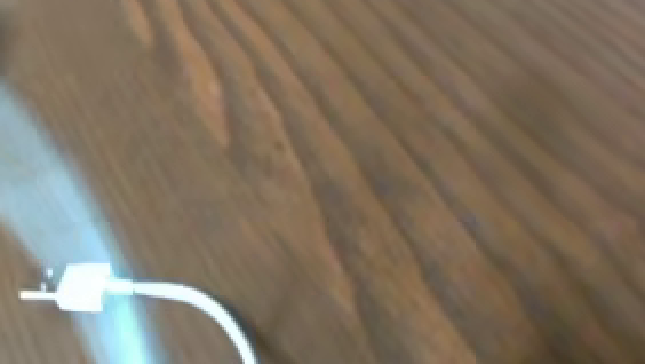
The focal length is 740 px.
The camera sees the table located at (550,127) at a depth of two hundred fifteen millimetres.
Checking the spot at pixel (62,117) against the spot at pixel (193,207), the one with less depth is the spot at pixel (193,207).
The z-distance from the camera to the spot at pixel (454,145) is two hundred eighteen millimetres.
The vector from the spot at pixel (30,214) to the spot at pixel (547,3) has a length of one hundred seventy-five millimetres.
